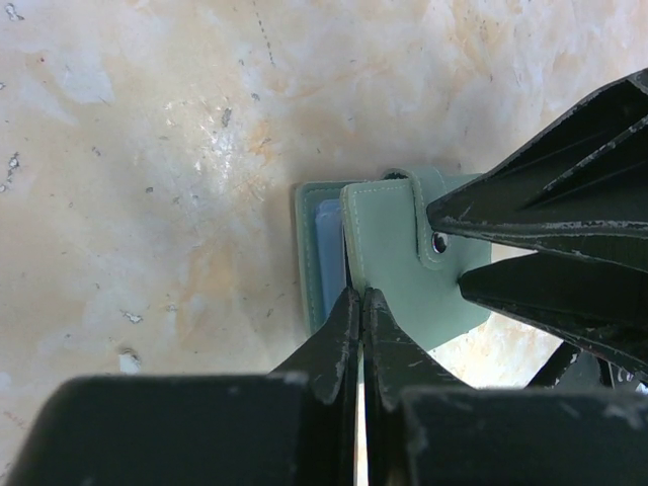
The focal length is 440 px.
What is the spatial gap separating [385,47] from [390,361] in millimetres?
143

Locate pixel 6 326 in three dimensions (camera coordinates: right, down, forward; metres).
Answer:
(-0.086, 0.023, 0.126)

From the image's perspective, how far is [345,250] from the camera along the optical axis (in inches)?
5.97

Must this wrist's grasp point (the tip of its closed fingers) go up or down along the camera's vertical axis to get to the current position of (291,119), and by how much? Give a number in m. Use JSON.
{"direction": "up", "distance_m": 0.064}

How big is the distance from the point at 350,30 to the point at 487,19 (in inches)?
3.42

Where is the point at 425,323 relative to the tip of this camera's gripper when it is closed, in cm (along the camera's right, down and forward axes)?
(2.9, 1.4, 2.8)

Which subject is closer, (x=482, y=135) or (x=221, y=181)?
(x=221, y=181)

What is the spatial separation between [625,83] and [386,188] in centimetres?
8.4

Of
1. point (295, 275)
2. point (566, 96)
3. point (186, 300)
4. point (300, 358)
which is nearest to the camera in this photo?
point (300, 358)

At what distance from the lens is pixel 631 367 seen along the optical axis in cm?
14.2

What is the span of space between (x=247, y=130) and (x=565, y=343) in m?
0.265

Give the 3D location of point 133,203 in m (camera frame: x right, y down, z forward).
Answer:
(-0.058, -0.012, 0.138)

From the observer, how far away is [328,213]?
16.1 cm

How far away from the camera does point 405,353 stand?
0.089m

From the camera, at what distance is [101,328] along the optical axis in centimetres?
13.8

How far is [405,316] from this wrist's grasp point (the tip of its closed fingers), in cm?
2.8

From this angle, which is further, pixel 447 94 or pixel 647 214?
pixel 447 94

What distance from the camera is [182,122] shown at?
143mm

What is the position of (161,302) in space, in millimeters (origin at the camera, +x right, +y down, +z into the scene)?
(-52, 19, 146)

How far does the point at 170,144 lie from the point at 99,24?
0.120 ft

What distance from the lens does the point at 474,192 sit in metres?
0.155

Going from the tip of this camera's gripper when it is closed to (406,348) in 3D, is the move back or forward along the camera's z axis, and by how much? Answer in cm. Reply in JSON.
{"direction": "back", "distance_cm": 5.7}

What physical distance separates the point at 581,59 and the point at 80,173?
0.285m

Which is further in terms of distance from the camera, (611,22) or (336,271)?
(611,22)

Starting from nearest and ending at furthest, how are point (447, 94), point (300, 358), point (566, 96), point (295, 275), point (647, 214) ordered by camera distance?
point (300, 358)
point (647, 214)
point (295, 275)
point (447, 94)
point (566, 96)

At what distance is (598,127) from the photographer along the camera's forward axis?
0.460ft

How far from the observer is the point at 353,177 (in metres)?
0.180
